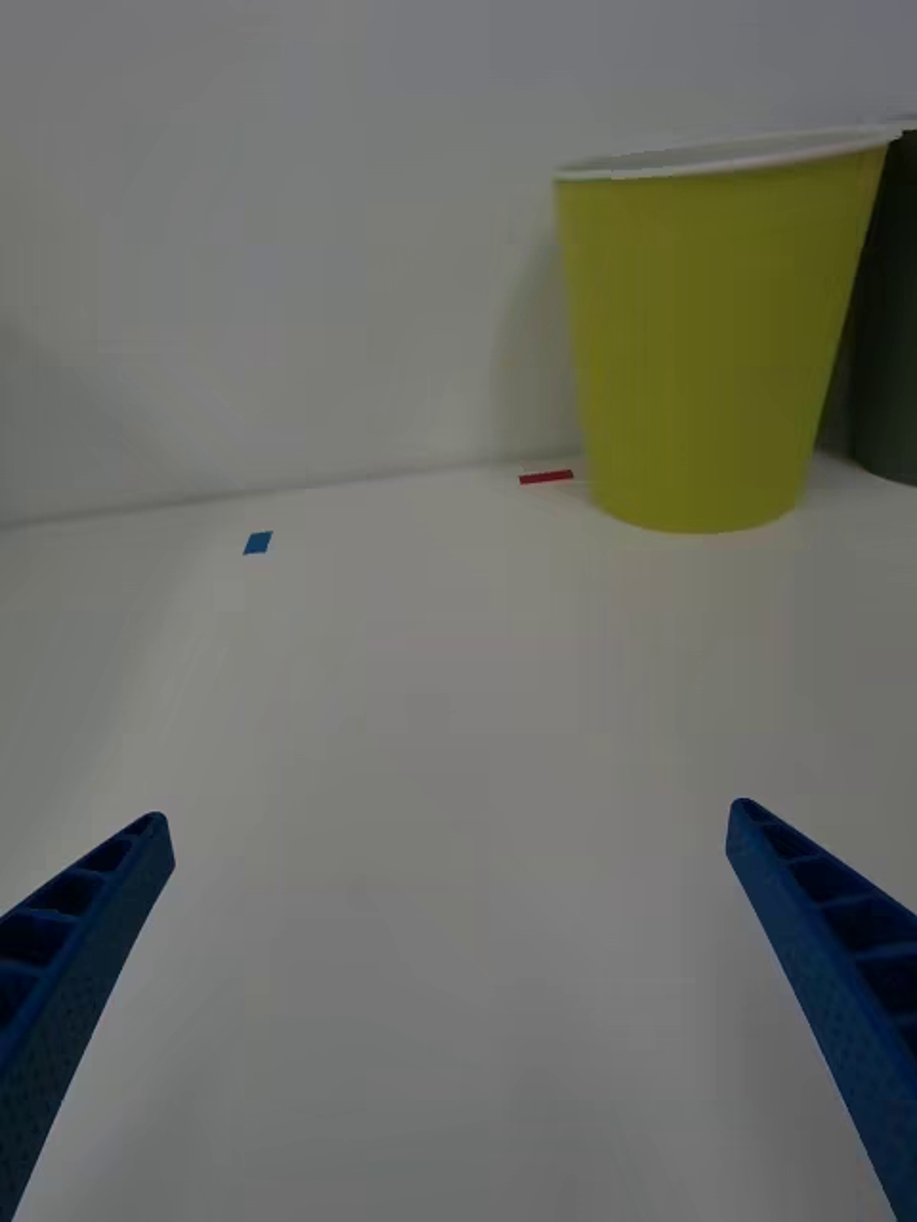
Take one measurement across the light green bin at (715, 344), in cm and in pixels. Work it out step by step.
Real size: about 26.2 cm
Edge pixels: (722, 145), (767, 522)
Size in pixels = sqrt((767 - 722)^2 + (522 - 145)^2) = 380 px
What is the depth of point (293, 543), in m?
0.592
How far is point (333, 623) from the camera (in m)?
0.485
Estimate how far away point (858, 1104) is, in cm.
10.4
